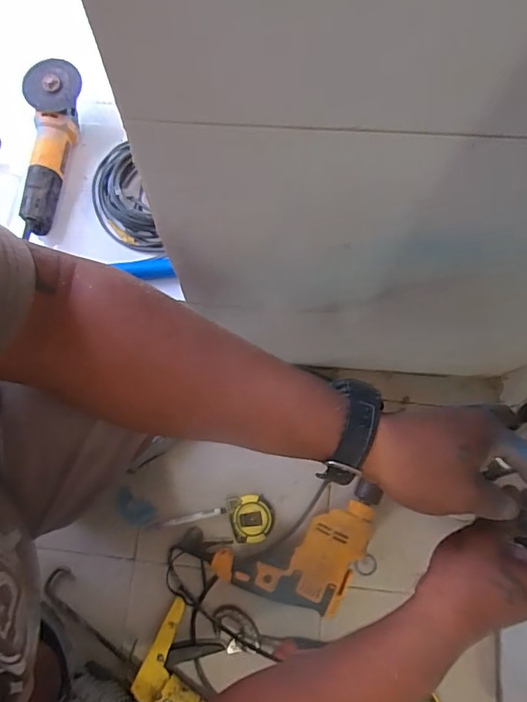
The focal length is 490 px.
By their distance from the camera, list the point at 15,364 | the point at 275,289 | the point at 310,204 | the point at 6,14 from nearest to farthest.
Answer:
the point at 15,364
the point at 310,204
the point at 275,289
the point at 6,14

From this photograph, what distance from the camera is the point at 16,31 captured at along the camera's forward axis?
4.504ft

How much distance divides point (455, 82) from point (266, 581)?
66.9 cm

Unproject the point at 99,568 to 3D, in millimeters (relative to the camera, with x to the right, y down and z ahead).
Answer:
(-262, 344, 745)

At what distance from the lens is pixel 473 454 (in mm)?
322

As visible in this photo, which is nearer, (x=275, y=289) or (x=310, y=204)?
(x=310, y=204)

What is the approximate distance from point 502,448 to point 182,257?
0.29 meters

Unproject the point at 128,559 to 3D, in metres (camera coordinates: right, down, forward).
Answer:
(-0.216, 0.331, 0.750)

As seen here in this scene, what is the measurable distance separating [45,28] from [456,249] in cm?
146.6

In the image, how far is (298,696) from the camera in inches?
12.42

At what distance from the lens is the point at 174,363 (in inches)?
12.27

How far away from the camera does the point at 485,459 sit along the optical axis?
32.8cm

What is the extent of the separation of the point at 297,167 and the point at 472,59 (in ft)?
0.34

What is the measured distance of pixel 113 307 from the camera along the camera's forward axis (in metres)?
0.30

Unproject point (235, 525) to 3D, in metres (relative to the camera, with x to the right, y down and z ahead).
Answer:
(-0.045, 0.266, 0.736)

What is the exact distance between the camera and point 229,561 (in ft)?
2.40

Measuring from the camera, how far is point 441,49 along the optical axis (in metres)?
0.23

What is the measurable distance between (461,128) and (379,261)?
16.6cm

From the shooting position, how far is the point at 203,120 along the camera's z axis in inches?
10.71

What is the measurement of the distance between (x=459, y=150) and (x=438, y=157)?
0.44 inches

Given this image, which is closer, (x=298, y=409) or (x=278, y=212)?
(x=298, y=409)

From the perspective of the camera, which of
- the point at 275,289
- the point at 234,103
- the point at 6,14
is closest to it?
the point at 234,103

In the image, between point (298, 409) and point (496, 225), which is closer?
point (298, 409)
